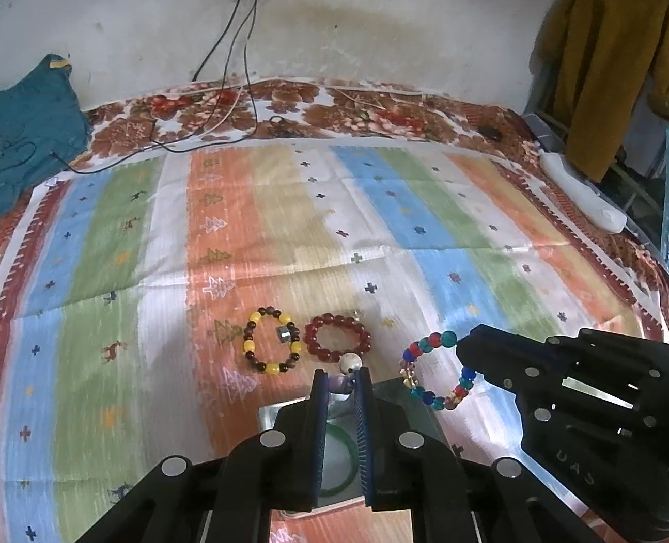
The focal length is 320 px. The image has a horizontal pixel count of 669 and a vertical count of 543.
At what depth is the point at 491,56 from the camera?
93.7 cm

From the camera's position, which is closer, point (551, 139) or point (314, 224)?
point (314, 224)

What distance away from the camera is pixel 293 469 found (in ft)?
0.22

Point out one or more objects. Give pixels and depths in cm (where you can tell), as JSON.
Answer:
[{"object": "multicoloured blue-and-red bead bracelet", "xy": [438, 370]}, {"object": "yellow-and-brown bead bracelet", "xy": [273, 341]}, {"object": "striped cloth", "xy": [283, 230], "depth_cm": 47.2}, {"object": "dark red bead bracelet", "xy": [338, 336]}, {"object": "green bangle", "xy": [338, 458]}, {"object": "floral sheet", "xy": [335, 112], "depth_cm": 84.9}]

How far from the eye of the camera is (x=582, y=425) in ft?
0.26

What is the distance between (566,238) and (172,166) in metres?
0.93

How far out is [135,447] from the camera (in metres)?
0.22

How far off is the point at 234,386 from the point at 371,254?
264 mm

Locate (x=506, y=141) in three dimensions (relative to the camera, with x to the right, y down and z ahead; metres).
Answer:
(0.621, -0.493, 0.973)

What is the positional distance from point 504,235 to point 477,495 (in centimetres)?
62.8

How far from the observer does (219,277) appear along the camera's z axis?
0.39 metres

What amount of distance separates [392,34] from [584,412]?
1.15 m

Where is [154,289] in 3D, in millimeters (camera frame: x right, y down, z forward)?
(-226, 18, 354)

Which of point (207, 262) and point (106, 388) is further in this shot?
point (207, 262)

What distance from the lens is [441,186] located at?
67.3 centimetres

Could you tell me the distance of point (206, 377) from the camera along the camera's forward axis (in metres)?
0.29

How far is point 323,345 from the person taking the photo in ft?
1.14

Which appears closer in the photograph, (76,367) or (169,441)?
(169,441)
